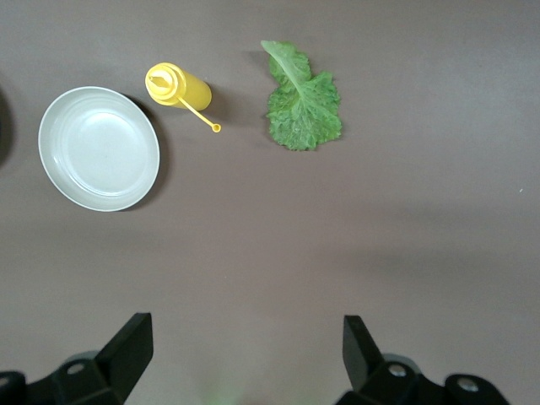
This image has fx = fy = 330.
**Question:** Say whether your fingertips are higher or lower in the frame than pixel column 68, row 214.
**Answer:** The fingertips are lower in the frame.

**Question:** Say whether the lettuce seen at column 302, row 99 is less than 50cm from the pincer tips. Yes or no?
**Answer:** Yes

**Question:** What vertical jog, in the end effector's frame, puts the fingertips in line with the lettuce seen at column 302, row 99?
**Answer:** You'd move 17.5cm up.

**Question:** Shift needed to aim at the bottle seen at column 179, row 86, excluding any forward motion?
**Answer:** Just 9.4cm to the left and 16.9cm up.

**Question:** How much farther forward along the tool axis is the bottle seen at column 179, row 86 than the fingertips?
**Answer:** 23.3cm.

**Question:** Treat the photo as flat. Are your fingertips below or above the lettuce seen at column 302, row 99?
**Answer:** The fingertips appear below the lettuce seen at column 302, row 99 in the photo.

